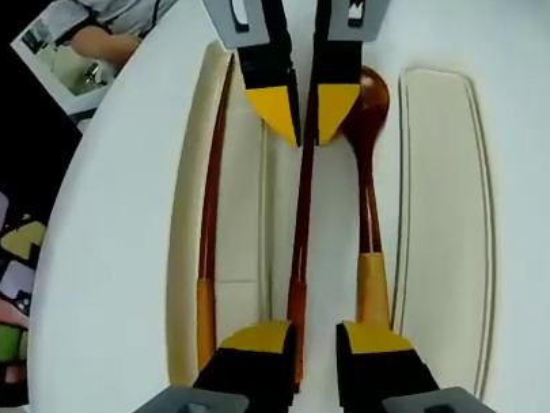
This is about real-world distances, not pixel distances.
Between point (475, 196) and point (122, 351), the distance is 23.9 cm.
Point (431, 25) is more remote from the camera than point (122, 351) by 3.0 cm.
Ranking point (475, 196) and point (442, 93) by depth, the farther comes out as point (442, 93).
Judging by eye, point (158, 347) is 14.9 cm from the camera.
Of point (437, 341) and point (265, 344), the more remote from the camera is point (437, 341).
